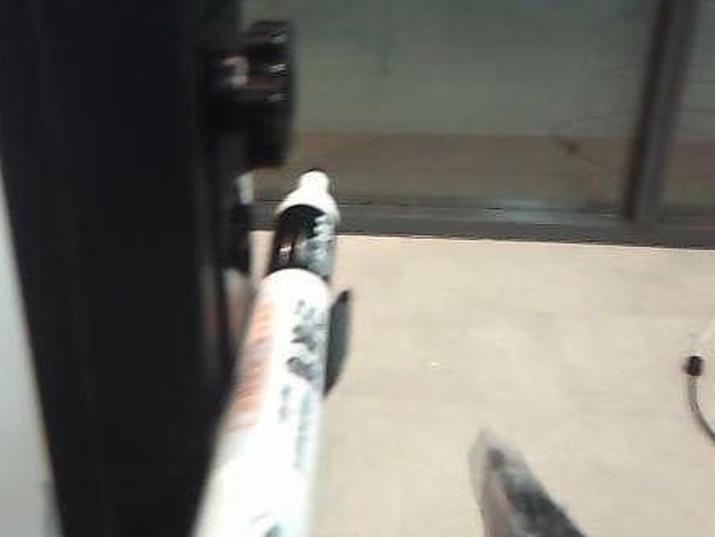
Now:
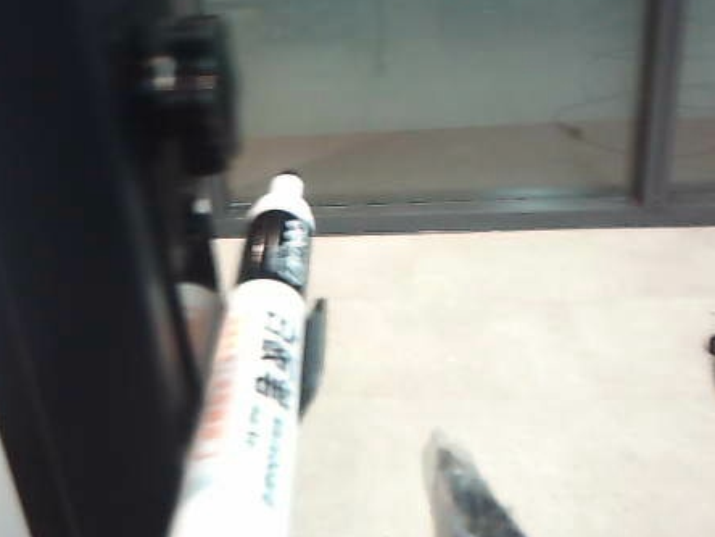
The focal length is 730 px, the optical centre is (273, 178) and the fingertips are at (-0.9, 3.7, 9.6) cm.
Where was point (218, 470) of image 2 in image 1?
[254, 439]
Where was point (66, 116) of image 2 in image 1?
[150, 107]
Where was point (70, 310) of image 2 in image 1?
[128, 285]
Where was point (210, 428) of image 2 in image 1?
[244, 401]
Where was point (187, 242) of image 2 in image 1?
[234, 230]
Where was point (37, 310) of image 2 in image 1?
[98, 283]
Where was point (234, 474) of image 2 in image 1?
[268, 444]
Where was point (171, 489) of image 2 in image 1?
[204, 457]
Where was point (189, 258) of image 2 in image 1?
[234, 245]
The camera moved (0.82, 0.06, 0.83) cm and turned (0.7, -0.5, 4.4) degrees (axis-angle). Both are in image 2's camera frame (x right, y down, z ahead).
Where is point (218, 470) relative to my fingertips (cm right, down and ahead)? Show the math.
Same point in image 1: (254, 439)
Lens distortion: small
Without the rotation = (254, 439) rotated by (-0.7, 0.5, -4.4) degrees = (281, 450)
Shift in x = 281 - 218 = 63 px
Pixels from centre = 281 - 273 = 8 px
Depth = (focal length * move right - pixels from centre * move ahead) / shift = (730 * 0.82 - 8 * 0.83) / 63 = (598.6 - 6.64) / 63 = 591.96 / 63 = 9.4 cm
Right of the camera = (x - centre x) * depth / focal length = (218 - 273) * 9.4 / 730 = -0.7 cm
Down from the camera = (y - centre y) * depth / focal length = (470 - 178) * 9.4 / 730 = 3.8 cm
From the fingertips = (right, down, depth) - fingertips = (-0.7, 3.8, 9.4) - (-0.9, 3.7, 9.6) = (0.2, 0.1, -0.2) cm
Is that point where the fingertips would close? yes
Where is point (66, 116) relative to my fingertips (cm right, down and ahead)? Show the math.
Same point in image 1: (150, 107)
Lens distortion: small
Without the rotation = (150, 107) rotated by (-0.7, 0.5, -4.4) degrees = (152, 125)
Shift in x = 152 - 66 = 86 px
Pixels from centre = 152 - 273 = -121 px
Depth = (focal length * move right - pixels from centre * move ahead) / shift = (730 * 0.82 - (-121) * 0.83) / 86 = (598.6 - (-100.43)) / 86 = 699.03 / 86 = 8.1 cm
Right of the camera = (x - centre x) * depth / focal length = (66 - 273) * 8.1 / 730 = -2.3 cm
Down from the camera = (y - centre y) * depth / focal length = (116 - 178) * 8.1 / 730 = -0.7 cm
From the fingertips = (right, down, depth) - fingertips = (-2.3, -0.7, 8.1) - (-0.9, 3.7, 9.6) = (-1.4, -4.4, -1.5) cm
Is that point where the fingertips would close? no
